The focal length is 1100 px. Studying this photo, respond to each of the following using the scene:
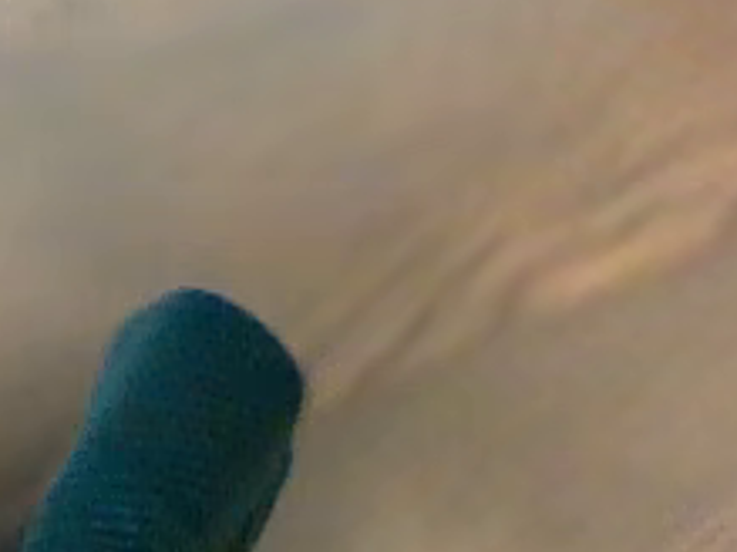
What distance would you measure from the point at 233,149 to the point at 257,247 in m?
0.06

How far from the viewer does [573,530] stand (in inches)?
17.82

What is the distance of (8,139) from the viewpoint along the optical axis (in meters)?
0.54

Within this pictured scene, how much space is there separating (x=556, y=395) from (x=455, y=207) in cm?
10.2

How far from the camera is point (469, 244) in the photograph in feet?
1.70

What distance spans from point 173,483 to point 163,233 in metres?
0.43

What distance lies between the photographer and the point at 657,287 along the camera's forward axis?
51.4cm

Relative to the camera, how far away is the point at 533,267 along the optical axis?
51.5 centimetres

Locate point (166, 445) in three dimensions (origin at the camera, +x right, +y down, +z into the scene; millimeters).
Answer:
(-18, 15, 94)

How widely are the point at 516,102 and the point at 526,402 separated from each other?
160 millimetres

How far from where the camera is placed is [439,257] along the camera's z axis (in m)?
0.52

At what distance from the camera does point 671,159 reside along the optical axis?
0.55 meters

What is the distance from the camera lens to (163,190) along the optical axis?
524 millimetres

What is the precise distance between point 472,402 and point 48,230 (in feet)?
0.69

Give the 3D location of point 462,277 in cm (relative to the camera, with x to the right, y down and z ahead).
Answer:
(3.9, 0.1, 51.0)

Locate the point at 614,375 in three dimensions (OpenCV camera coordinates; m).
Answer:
(0.099, 0.042, 0.490)

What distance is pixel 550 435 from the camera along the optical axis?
473mm

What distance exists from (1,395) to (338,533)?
0.518 feet
